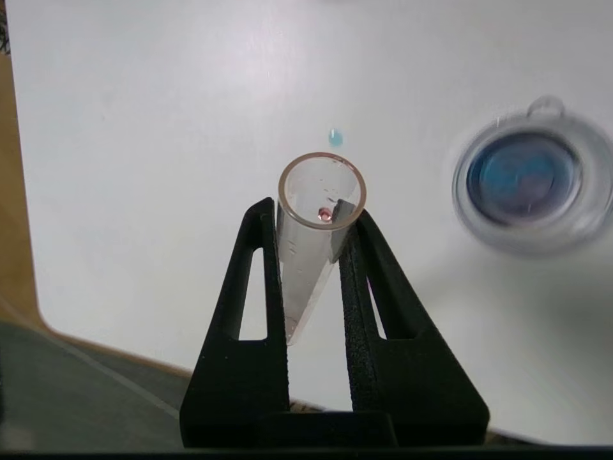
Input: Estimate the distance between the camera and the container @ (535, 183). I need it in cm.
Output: 29.7 centimetres.
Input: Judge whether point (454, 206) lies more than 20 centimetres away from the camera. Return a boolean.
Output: True
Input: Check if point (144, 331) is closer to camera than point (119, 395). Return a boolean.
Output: True
